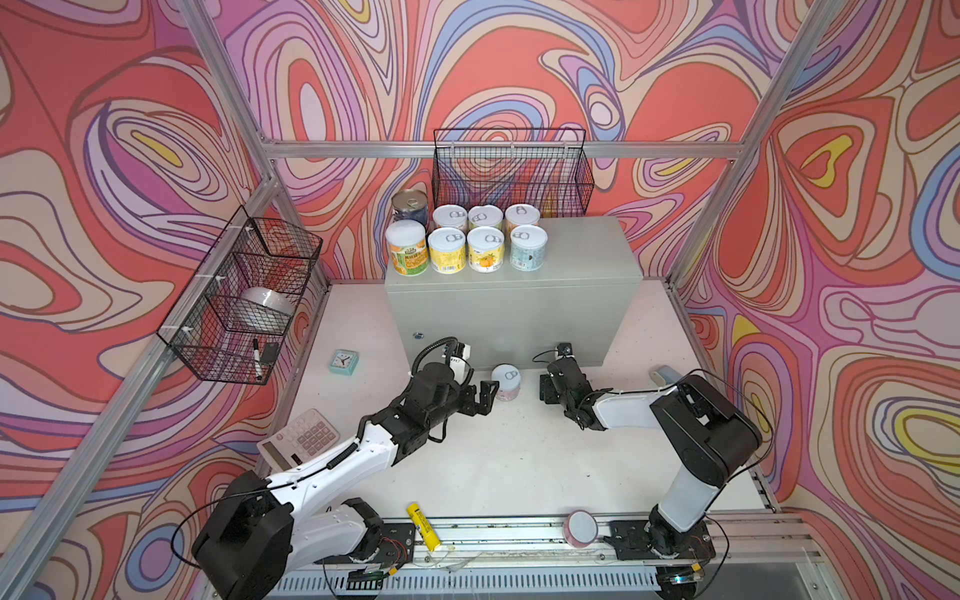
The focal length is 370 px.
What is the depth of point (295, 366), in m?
1.077
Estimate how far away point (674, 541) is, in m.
0.657
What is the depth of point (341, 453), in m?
0.512
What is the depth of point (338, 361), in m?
1.004
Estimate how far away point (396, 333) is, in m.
0.868
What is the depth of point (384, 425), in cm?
58.8
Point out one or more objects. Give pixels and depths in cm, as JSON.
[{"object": "green yellow peach can", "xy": [409, 263], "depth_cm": 72.8}, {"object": "yellow glue tube", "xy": [420, 520], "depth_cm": 75.8}, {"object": "pink tape roll", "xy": [580, 529], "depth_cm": 72.6}]
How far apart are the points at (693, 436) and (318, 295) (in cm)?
116.3
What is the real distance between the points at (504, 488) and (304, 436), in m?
0.487
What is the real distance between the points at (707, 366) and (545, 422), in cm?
54.5
